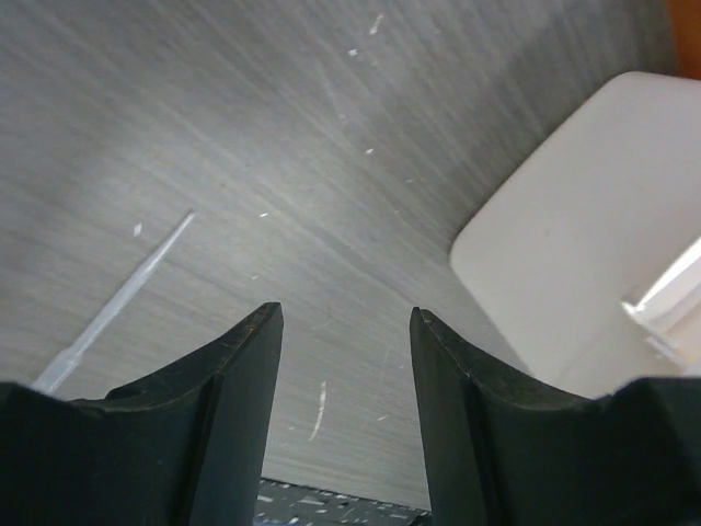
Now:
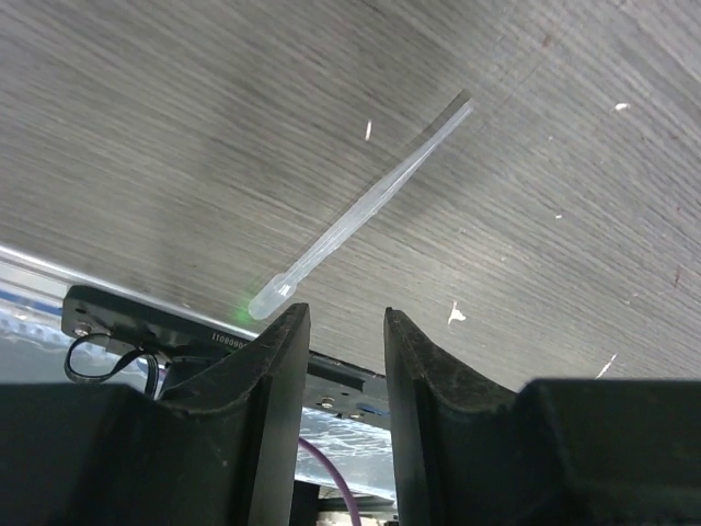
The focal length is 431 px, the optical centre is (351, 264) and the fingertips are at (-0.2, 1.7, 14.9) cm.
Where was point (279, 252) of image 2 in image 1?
[66, 328]
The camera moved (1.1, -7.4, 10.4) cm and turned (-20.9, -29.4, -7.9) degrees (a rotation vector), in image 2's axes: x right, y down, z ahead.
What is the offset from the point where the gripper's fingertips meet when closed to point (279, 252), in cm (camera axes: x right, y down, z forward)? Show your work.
Same point in image 1: (66, 328)
Lens distortion: small
Without the rotation = (66, 328) rotated by (20.9, 29.4, 7.9) degrees = (324, 148)
Shift in y = 148 - 252 = -104 px
Pixels from centre = 148 - 264 = -116 px
Depth = (focal length * move down - pixels from centre * move ahead) / shift = (431 * (-7.4) - (-116) * 10.4) / (-104) = (-3189.4 - (-1206.4)) / (-104) = -1983 / (-104) = 19.1 cm
Right of the camera = (x - centre x) * depth / focal length = (279 - 351) * 19.1 / 431 = -3.2 cm
Down from the camera = (y - centre y) * depth / focal length = (252 - 264) * 19.1 / 431 = -0.5 cm
From the fingertips = (right, down, depth) - fingertips = (-3.2, -0.5, 19.1) - (-0.2, 1.7, 14.9) = (-3.0, -2.2, 4.2) cm
Between the fingers? no
